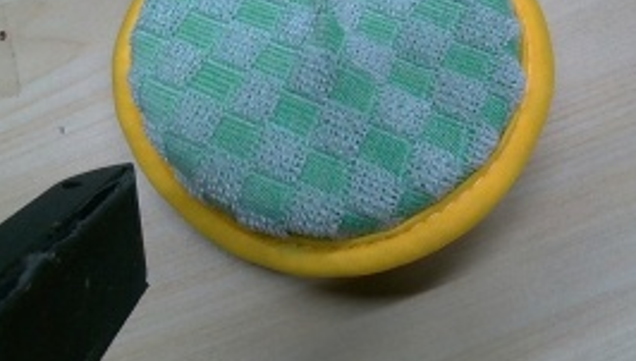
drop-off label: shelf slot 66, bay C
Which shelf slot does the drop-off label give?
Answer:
The label gives shelf slot 66.
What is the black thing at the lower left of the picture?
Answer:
Probably your gripper's finger
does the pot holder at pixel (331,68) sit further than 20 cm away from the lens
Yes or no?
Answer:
No
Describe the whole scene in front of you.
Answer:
A round pad with a green and grey checkered fabric face and a yellow rim lies on a pale wood-grain surface, cut off by the top of the view. A black part, likely one of my gripper's fingers, reaches in from the lower left.
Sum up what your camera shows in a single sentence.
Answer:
A round, yellow-edged fabric pad with a green and grey checkered pattern sits on a light wood-grain surface, with a dark gripper-like part nearby.
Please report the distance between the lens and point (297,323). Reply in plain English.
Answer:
Roughly 15 cm from the viewpoint.
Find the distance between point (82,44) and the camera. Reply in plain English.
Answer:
Around 18 cm.
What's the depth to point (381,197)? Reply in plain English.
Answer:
Close to 12 cm.
